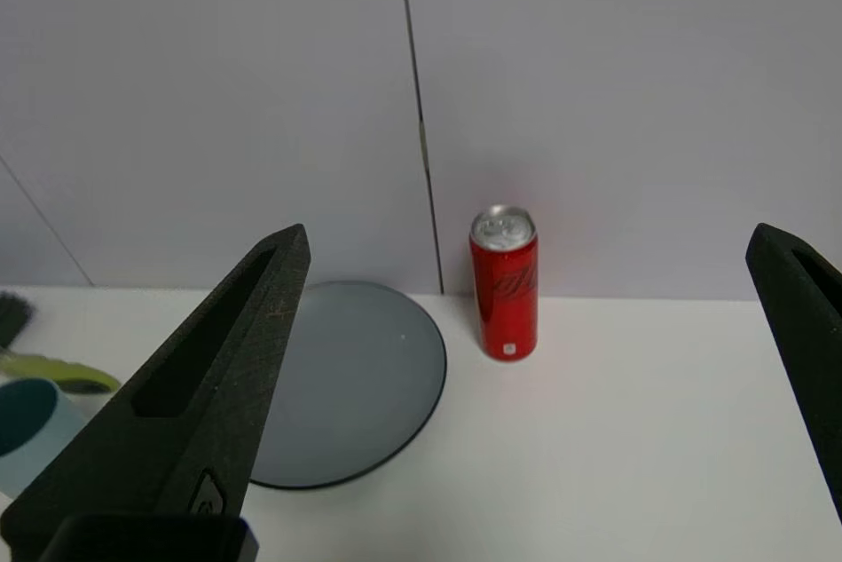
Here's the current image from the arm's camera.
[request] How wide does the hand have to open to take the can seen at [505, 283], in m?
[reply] 0.055
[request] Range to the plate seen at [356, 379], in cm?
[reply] 55.1
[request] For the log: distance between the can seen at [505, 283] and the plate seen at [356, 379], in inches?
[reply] 7.1
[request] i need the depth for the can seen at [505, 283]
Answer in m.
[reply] 0.482
